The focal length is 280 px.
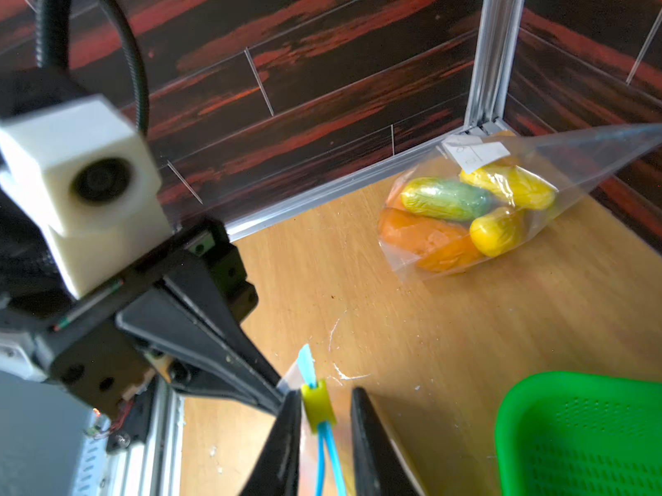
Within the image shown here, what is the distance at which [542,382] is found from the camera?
0.259 m

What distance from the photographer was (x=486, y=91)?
22.47 inches

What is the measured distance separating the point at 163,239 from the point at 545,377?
326 millimetres

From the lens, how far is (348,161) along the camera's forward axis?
0.637 metres

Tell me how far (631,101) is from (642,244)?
17.5cm

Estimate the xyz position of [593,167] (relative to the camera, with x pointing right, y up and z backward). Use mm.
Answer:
(286, 83, -316)

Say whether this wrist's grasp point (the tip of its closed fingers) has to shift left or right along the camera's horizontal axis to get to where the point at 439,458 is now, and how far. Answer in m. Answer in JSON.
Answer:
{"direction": "right", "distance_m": 0.126}

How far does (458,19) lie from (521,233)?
14.88 inches

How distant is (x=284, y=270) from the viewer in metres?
0.512

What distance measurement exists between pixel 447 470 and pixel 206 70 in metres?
0.612

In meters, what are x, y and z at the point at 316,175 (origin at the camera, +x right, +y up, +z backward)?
(-0.035, 0.157, -0.641)

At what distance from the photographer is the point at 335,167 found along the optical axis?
0.639 m

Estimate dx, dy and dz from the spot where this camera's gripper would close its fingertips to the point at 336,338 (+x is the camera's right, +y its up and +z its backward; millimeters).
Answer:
(12, -78, -328)

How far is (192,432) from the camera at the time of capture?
40.2 cm

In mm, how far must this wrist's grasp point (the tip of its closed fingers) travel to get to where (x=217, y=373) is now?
50

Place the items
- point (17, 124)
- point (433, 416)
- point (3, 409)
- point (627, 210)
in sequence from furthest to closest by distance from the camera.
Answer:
point (3, 409), point (627, 210), point (433, 416), point (17, 124)

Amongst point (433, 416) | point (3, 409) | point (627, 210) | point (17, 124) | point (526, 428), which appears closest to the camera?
point (17, 124)

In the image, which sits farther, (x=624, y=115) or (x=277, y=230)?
(x=277, y=230)

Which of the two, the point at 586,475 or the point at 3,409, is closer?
the point at 586,475

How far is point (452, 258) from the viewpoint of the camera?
0.383 metres

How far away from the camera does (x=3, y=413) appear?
0.491 meters

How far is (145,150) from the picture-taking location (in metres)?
0.086

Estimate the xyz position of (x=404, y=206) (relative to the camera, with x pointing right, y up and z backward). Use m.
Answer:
(0.103, 0.055, -0.397)

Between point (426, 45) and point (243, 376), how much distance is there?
1.921ft

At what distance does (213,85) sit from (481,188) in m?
0.440

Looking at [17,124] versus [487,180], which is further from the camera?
[487,180]

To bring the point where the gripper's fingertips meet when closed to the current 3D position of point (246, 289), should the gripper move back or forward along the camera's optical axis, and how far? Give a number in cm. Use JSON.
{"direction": "forward", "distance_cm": 6.6}
